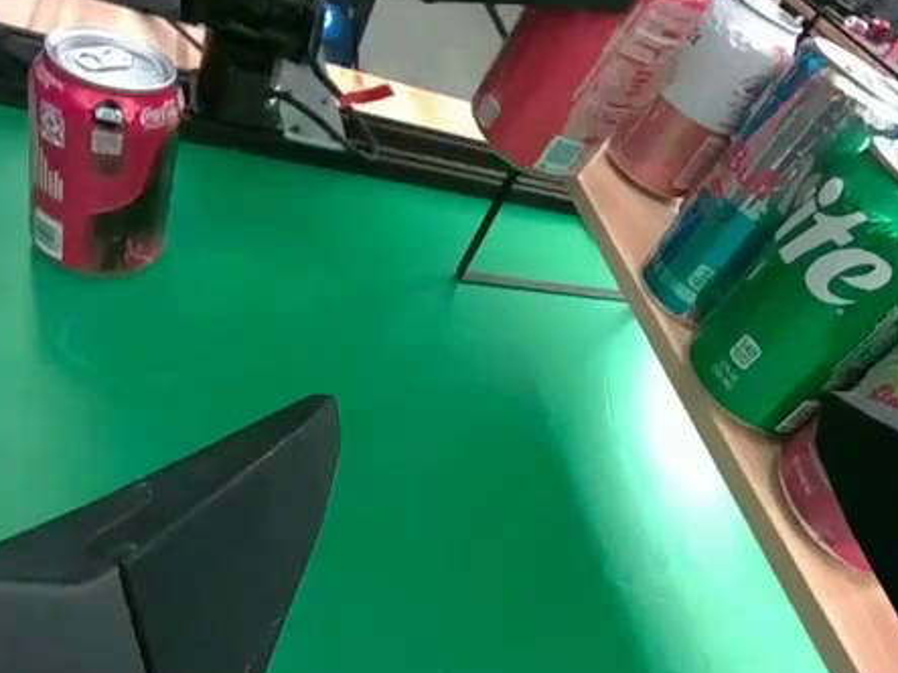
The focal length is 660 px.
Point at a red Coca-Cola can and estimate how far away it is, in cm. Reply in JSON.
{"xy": [104, 88], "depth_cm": 29.7}
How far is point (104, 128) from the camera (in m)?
0.304
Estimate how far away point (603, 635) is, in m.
0.357
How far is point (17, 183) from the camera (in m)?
0.388
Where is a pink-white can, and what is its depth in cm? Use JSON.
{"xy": [667, 146], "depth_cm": 39.5}
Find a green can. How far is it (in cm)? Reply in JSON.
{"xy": [874, 250], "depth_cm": 22.8}
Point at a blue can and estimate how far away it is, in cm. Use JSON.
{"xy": [830, 106], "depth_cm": 26.6}
